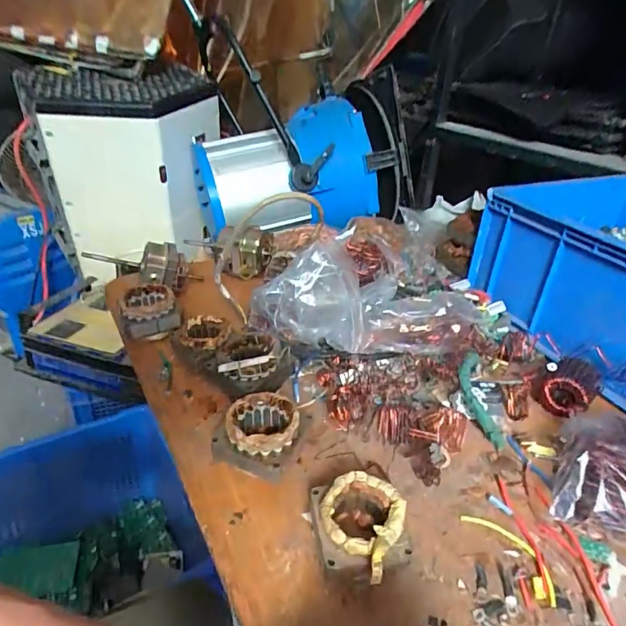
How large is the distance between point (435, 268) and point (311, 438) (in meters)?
0.432

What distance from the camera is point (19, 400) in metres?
1.631

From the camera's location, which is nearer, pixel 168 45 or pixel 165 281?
pixel 165 281

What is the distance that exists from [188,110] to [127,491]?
3.043 feet

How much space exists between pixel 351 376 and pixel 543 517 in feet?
0.773

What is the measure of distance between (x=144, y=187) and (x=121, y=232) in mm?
143

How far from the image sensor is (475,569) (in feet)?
1.296

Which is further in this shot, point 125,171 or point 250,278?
point 125,171

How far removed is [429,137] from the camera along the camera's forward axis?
47.85 inches

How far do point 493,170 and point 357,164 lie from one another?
0.334m

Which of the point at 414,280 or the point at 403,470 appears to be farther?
the point at 414,280

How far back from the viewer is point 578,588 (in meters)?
0.386

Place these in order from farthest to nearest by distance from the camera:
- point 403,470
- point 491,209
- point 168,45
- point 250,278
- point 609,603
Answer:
point 168,45, point 250,278, point 491,209, point 403,470, point 609,603

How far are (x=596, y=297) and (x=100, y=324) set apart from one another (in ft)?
3.440

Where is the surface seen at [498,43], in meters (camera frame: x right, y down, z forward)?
(0.473, -0.686, 1.188)

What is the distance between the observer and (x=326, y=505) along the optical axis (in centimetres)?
39.0

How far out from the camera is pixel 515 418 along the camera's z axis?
547 mm

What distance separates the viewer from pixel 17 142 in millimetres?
1323

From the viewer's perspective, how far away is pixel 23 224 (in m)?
1.555

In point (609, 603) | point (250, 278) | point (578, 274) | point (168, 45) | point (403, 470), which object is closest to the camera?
point (609, 603)

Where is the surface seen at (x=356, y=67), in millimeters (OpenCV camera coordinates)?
(134, -756, 1437)

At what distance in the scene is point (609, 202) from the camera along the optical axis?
79.1 cm

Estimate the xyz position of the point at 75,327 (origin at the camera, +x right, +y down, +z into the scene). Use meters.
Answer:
(-0.573, 0.036, 1.128)
